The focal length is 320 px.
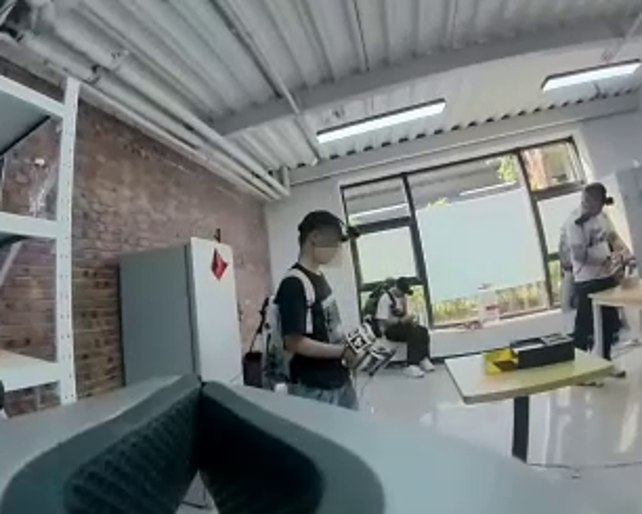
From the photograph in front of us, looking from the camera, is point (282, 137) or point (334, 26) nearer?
point (334, 26)

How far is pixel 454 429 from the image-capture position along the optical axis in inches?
89.53

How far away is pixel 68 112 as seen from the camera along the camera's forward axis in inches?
29.13

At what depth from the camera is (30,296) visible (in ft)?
3.492

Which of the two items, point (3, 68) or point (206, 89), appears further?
point (206, 89)

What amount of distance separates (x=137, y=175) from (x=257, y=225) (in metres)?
2.275

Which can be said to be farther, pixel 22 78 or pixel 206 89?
pixel 206 89

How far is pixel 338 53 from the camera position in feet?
7.350

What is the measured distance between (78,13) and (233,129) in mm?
1676

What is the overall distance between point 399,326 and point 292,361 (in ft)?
9.265

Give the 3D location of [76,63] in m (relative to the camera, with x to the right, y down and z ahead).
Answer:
(-1.215, -1.038, 1.145)

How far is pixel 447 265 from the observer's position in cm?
435.0

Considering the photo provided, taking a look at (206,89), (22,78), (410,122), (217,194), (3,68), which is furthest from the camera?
(410,122)

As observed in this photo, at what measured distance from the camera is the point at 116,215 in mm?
1689

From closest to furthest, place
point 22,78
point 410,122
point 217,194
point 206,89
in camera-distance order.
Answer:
1. point 22,78
2. point 206,89
3. point 217,194
4. point 410,122

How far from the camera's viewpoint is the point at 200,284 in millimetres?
1553

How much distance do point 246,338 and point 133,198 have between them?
2.079 meters

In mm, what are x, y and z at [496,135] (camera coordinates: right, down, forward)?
(2345, -1486, 4027)

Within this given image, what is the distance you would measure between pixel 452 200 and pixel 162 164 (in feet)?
12.238

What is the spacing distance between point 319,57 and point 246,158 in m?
1.188

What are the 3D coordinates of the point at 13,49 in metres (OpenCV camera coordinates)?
(-1.434, -1.052, 0.871)

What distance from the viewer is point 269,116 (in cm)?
264.8

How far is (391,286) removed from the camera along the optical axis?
4.189 m
